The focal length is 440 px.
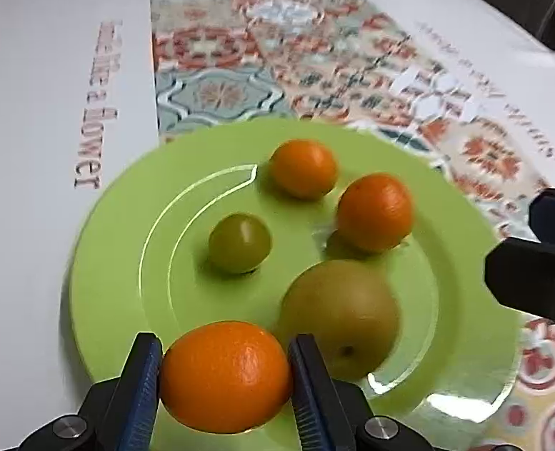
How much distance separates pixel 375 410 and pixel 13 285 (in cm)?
18.2

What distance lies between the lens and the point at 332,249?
226mm

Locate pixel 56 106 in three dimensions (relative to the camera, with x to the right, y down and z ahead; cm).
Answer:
(-16.8, -9.4, 30.1)

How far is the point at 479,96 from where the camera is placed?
38.6 centimetres

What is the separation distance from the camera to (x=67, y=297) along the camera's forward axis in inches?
7.62

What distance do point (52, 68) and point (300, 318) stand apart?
333 mm

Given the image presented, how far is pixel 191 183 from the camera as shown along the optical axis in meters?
0.234

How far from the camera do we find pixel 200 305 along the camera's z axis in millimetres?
195

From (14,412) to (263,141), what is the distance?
0.200 metres

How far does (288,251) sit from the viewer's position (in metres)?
0.223

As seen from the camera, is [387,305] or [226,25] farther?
[226,25]

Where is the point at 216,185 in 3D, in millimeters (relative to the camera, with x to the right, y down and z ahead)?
(-33, -22, 240)

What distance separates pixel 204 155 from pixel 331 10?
34.9cm

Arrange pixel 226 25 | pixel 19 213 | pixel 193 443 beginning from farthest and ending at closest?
pixel 226 25, pixel 19 213, pixel 193 443

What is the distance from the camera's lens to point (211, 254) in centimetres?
19.8

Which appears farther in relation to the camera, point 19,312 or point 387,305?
point 19,312

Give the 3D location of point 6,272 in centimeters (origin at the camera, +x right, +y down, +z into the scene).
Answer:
(-14.1, 2.5, 19.7)

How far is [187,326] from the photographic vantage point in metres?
0.186

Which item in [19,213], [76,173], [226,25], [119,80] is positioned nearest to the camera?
[19,213]

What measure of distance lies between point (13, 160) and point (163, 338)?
7.05 inches

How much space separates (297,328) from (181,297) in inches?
2.60

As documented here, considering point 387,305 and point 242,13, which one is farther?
point 242,13

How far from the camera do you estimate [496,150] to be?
323mm
